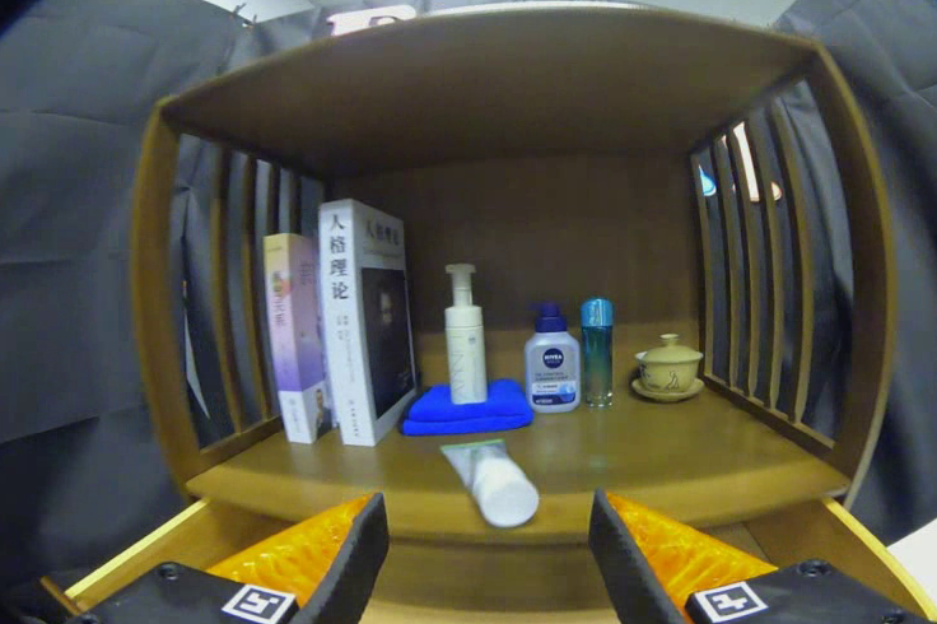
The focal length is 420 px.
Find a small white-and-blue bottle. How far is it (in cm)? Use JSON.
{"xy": [550, 350], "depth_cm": 44.8}
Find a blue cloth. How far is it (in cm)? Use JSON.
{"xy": [437, 418], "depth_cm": 40.5}
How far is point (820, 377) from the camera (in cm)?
87.3
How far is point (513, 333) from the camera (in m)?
0.565
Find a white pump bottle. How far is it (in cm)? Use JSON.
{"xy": [465, 319], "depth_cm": 46.1}
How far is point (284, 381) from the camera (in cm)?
36.5
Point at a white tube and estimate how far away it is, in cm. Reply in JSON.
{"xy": [499, 484], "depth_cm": 22.5}
